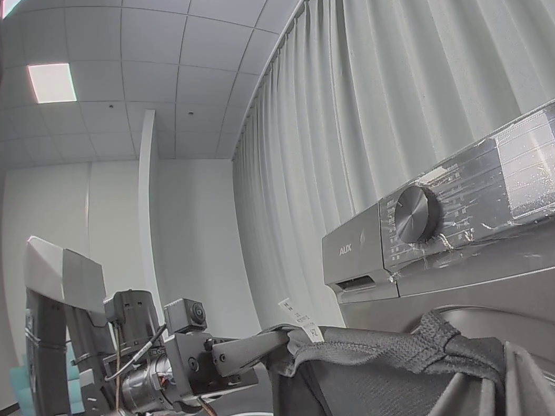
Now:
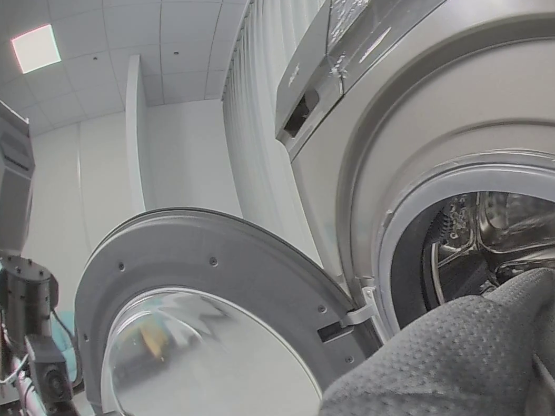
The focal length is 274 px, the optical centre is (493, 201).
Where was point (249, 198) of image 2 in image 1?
[256, 263]
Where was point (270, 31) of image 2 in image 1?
[284, 110]
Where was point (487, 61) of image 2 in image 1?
[504, 320]
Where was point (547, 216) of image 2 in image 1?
hidden
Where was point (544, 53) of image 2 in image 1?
[537, 328]
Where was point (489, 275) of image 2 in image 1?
hidden
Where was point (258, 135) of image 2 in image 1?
[269, 206]
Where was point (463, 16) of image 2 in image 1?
[490, 297]
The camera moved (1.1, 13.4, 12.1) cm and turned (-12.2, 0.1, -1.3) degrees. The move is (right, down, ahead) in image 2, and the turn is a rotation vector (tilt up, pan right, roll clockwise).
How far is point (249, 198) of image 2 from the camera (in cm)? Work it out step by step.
In image 1: (256, 263)
Lens distortion: too large to triangulate
Estimated depth ≈ 232.3 cm
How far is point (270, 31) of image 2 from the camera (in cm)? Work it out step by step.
In image 1: (284, 110)
Lens distortion: too large to triangulate
Estimated depth ≈ 145.1 cm
